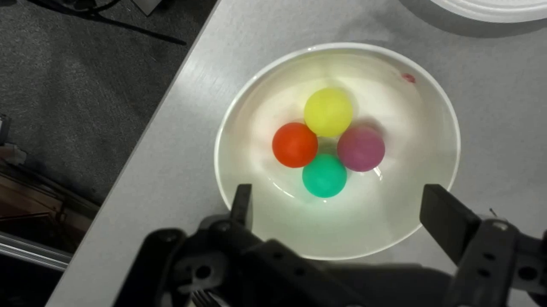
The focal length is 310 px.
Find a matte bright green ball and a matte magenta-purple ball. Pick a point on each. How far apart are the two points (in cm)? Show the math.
Matte bright green ball: at (325, 175), depth ≈ 26.8 cm
Matte magenta-purple ball: at (361, 149), depth ≈ 25.7 cm
Difference in the image plane ≈ 3.6 cm
Depth difference = 26.8 − 25.7 = 1.1 cm
Straight-line distance = √(difference in the image plane² + depth difference²) = √(3.6² + 1.1²) = 3.8 cm
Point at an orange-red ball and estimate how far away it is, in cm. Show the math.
Pixel: (295, 145)
Opposite edges: (278, 129), (311, 161)
Size in pixels = √((311 − 278)² + (161 − 129)²) = 46 px
True size ≈ 3.9 cm
Depth = focal length × true size ÷ size in pixels = 310 × 3.9 ÷ 46 = 26.3 cm
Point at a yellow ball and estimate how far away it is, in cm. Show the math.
Pixel: (328, 113)
Opposite edges: (328, 87), (328, 137)
Size in pixels = 137 − 87 = 50 px
True size ≈ 4.0 cm
Depth = focal length × true size ÷ size in pixels = 310 × 4.0 ÷ 50 = 24.8 cm
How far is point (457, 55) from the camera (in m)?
0.262
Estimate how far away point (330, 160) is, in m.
0.271
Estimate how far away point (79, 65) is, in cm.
105.7
